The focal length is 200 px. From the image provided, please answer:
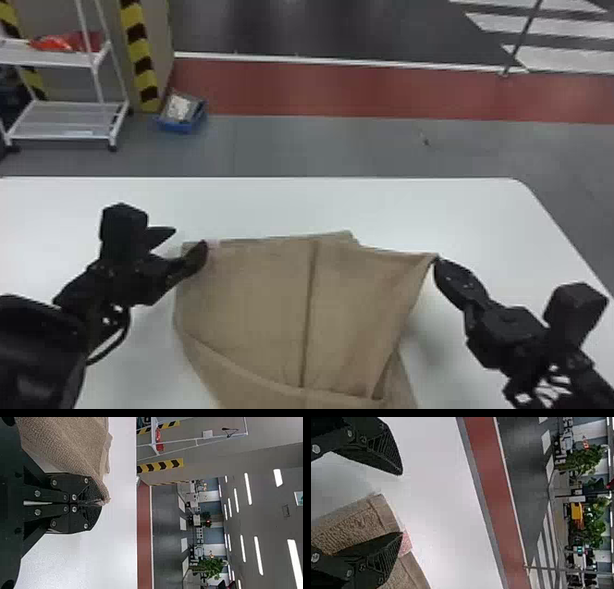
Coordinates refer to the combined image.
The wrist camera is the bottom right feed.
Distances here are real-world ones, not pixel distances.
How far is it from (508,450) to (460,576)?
121.35 inches

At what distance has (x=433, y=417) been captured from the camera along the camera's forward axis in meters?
0.29

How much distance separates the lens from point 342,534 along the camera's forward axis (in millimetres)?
166

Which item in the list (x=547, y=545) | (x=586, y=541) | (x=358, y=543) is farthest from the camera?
(x=586, y=541)

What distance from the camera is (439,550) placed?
0.936 ft

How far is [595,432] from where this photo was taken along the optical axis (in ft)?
40.97

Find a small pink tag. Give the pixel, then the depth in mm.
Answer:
[405,545], 210 mm

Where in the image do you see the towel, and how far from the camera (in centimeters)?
[356,519], 17.6 centimeters

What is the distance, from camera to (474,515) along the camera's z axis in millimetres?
374

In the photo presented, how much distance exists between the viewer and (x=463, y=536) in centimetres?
33.9

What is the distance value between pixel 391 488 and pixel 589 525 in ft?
38.74

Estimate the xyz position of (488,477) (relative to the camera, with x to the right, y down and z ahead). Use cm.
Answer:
(31.1, -31.0, 242.7)

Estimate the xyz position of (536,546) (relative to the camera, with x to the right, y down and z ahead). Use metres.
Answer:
(1.566, 0.916, 4.179)

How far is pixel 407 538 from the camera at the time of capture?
21.1 cm

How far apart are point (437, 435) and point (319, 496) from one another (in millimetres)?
181

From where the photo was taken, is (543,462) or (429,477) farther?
(543,462)

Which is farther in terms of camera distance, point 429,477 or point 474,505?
point 474,505

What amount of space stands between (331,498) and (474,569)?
26.0cm

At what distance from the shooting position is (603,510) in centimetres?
1114.6
